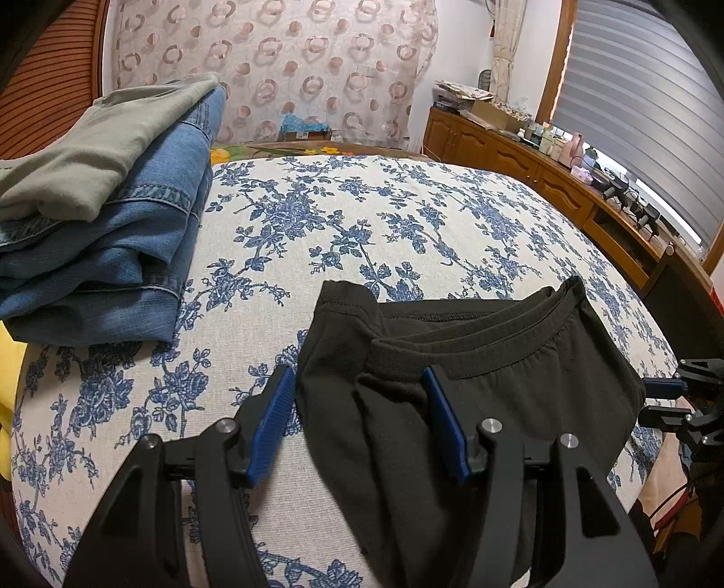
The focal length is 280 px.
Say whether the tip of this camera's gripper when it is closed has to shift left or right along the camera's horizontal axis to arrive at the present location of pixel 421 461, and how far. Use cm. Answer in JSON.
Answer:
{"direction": "right", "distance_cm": 2.5}

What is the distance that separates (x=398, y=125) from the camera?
1810 mm

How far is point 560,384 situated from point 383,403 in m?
0.117

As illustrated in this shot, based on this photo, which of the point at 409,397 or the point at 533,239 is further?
the point at 533,239

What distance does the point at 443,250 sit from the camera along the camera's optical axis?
21.9 cm

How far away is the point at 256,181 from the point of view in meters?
0.259

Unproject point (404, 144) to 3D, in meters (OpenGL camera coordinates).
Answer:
(0.350, 1.236, -1.947)

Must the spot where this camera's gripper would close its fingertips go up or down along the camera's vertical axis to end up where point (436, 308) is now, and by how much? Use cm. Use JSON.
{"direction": "up", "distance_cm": 3.0}

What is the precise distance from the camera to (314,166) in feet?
0.994

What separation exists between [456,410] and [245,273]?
0.146 meters

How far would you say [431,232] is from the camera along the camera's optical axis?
9.31 inches

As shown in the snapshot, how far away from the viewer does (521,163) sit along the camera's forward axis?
1.233 m

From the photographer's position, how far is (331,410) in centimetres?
11.2

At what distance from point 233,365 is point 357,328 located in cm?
6.5

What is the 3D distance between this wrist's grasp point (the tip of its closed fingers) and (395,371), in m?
0.020

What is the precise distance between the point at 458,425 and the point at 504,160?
174.7cm

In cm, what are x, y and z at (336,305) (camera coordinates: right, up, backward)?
(-1.1, -0.2, -12.8)

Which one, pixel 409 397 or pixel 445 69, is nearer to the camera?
pixel 409 397

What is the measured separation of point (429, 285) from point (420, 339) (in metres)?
0.056

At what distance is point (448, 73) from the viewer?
1.580 meters

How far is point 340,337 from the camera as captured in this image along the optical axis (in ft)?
0.406

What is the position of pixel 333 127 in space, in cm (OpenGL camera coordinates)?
(-19.1, 124.6, -172.4)

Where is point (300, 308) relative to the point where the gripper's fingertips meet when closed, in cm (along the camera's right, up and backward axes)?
(-3.4, 3.0, -2.6)

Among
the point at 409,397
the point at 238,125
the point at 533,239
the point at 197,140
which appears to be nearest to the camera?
the point at 409,397

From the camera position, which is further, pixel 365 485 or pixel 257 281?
pixel 257 281

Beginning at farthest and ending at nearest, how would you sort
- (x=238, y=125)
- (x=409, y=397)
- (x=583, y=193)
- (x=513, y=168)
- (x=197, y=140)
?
(x=238, y=125), (x=513, y=168), (x=583, y=193), (x=197, y=140), (x=409, y=397)

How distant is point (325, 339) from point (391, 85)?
214.2 cm
